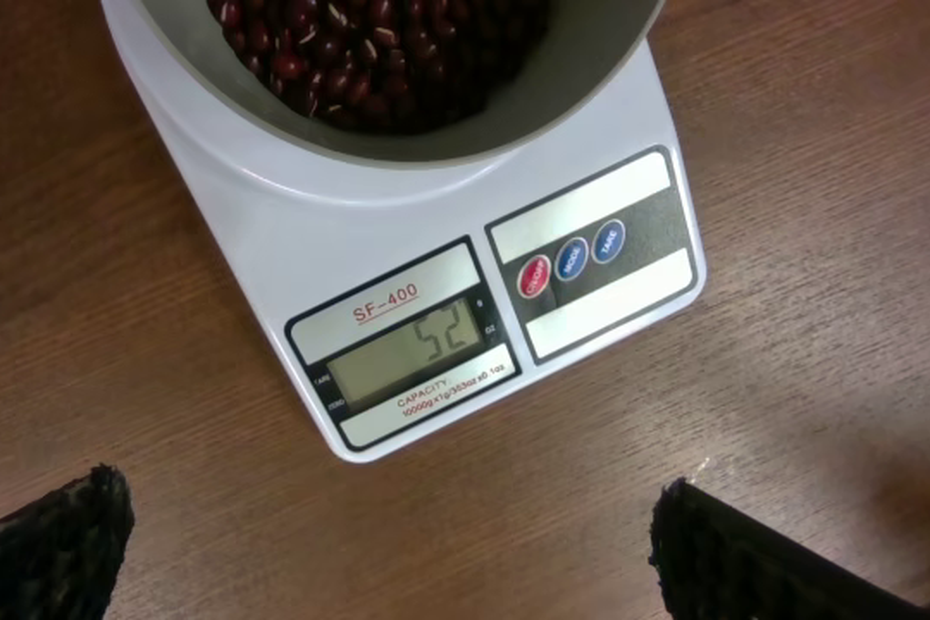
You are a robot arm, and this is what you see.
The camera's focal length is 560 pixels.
Query: How far to go forward till I'm level with the scale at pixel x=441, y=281 in m? No need to be exact. Number only.
Result: 0.10
Query: Test item: indicate whether the scale is located left or right of the gripper.
Result: right
